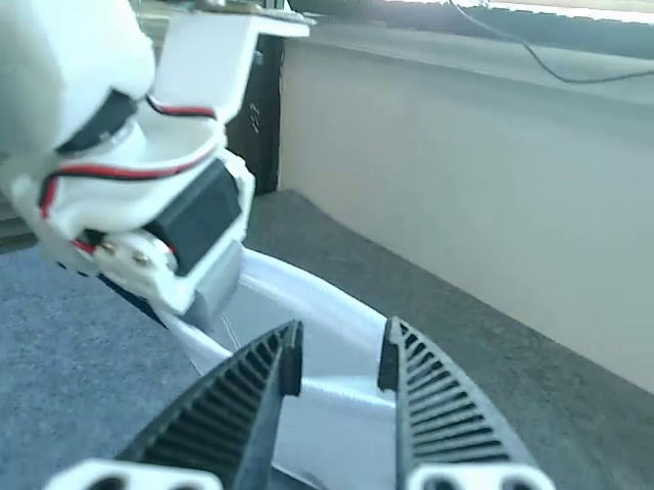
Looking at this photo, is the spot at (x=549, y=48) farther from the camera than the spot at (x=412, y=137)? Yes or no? no
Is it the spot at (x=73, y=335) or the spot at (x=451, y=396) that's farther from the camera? the spot at (x=73, y=335)
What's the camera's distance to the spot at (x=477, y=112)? approximately 47.2 cm
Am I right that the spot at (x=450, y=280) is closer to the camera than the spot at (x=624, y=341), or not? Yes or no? no
